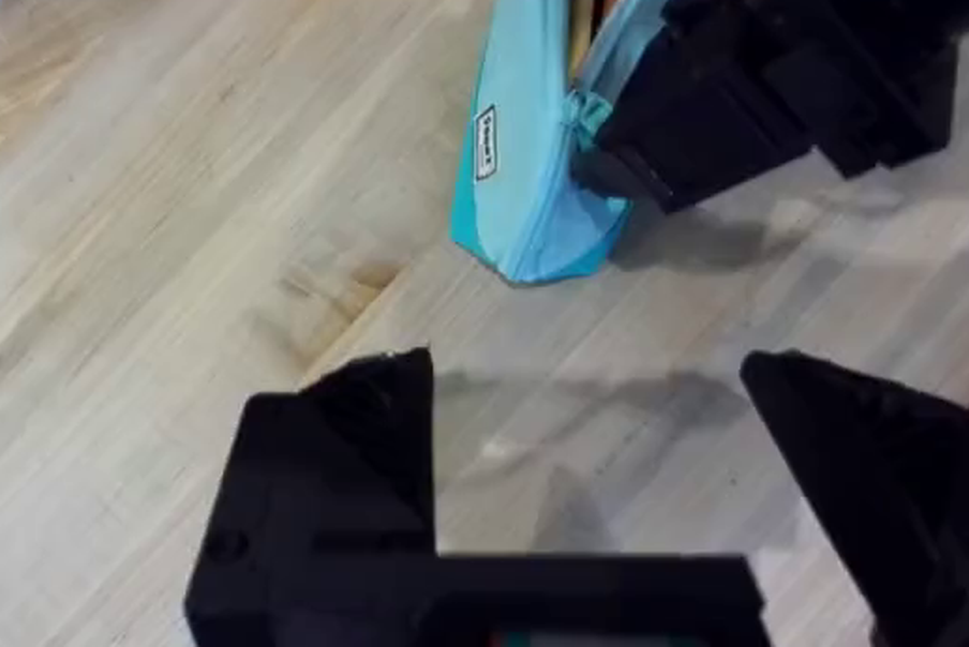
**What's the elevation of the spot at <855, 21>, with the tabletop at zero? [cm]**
17.7 cm.

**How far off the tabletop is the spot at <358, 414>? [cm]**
21.2 cm.

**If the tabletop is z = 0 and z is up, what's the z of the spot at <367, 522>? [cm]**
24.1 cm.

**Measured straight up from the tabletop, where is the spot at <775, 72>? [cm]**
16.6 cm.

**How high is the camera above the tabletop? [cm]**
34.1 cm.

